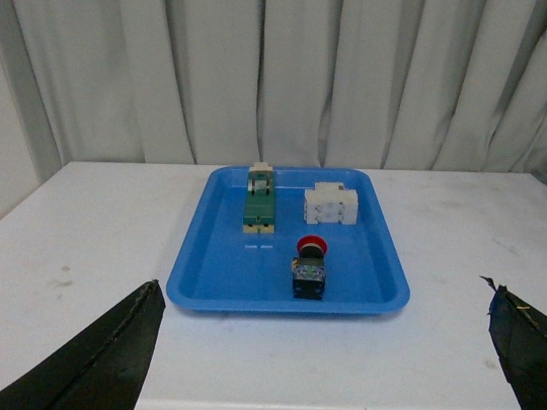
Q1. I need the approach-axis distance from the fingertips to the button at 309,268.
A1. Approximately 278 mm.

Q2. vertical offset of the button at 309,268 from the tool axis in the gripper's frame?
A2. Down: 225 mm.

